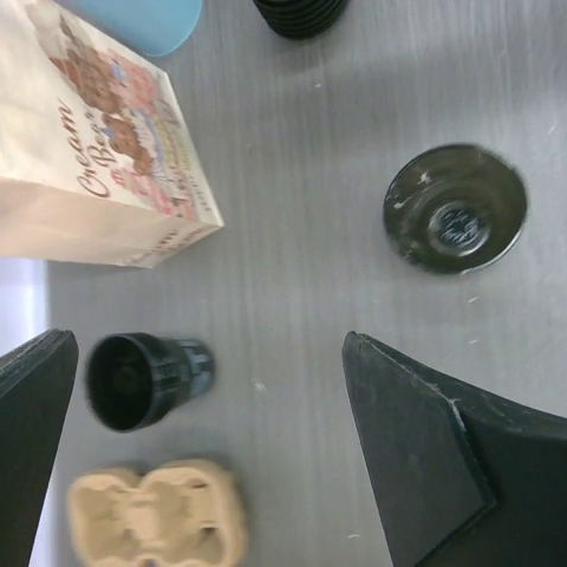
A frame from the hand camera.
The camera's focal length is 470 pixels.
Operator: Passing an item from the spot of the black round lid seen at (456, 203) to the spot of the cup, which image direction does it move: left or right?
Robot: left
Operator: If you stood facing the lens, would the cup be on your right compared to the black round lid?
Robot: yes
